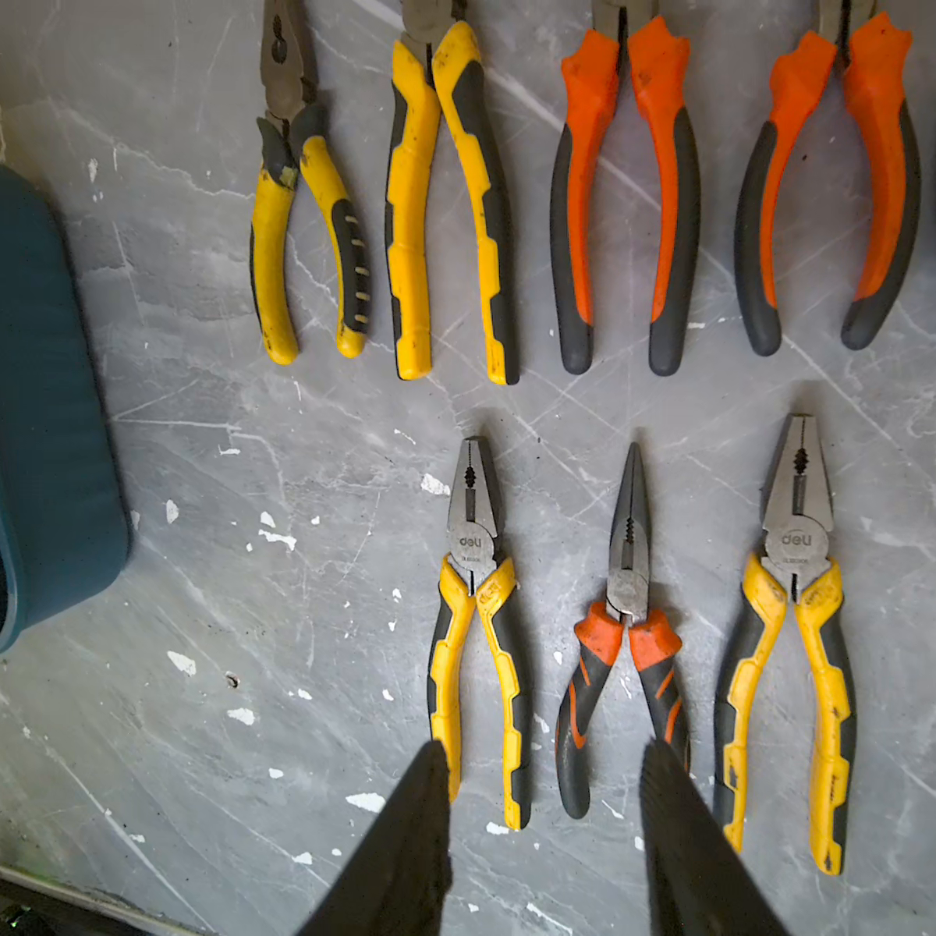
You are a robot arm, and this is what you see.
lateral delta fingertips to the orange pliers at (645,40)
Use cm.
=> Right 3.5 cm.
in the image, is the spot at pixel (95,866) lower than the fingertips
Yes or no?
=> Yes.
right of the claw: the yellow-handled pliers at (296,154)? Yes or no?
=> No.
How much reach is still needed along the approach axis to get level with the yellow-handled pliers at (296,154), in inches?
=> Roughly 7.7 in.
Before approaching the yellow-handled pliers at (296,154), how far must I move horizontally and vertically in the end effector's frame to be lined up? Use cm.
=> Left 10.4 cm and up 10.1 cm.
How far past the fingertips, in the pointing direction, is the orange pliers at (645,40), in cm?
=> Roughly 15.5 cm.
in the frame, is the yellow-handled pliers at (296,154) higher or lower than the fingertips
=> Higher.
